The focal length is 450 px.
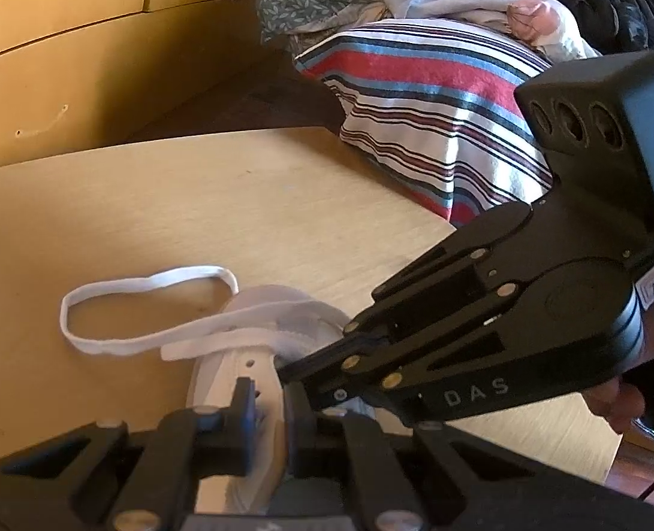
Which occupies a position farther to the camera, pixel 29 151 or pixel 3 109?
pixel 29 151

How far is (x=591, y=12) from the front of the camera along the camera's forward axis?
43.9 cm

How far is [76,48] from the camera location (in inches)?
20.10

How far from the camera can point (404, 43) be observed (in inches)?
17.62

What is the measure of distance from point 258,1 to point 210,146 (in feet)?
2.094

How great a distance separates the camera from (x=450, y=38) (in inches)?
17.30

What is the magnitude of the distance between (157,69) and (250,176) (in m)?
0.513

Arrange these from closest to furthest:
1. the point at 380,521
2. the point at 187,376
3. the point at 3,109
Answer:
the point at 380,521
the point at 187,376
the point at 3,109

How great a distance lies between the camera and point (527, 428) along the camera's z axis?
31.1 centimetres

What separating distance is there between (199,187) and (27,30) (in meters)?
0.318

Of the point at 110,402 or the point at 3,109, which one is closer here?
the point at 110,402

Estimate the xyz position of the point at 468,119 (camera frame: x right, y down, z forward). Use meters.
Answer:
(0.157, -0.159, 0.458)

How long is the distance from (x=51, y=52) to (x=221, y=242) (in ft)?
1.300

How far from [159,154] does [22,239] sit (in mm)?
180

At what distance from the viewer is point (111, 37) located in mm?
580

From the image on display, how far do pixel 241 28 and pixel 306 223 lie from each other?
3.120 ft

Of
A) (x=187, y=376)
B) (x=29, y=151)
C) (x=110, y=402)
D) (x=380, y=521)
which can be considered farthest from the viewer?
(x=29, y=151)

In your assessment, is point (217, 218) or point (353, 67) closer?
point (217, 218)

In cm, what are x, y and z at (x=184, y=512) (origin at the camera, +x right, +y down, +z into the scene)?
(-2.3, 4.1, 6.4)

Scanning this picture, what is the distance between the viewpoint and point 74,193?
0.334 metres

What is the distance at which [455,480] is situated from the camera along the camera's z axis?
0.074 meters

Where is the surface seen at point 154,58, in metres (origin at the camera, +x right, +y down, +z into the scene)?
(-0.316, -0.399, 0.747)

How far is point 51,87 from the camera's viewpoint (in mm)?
495
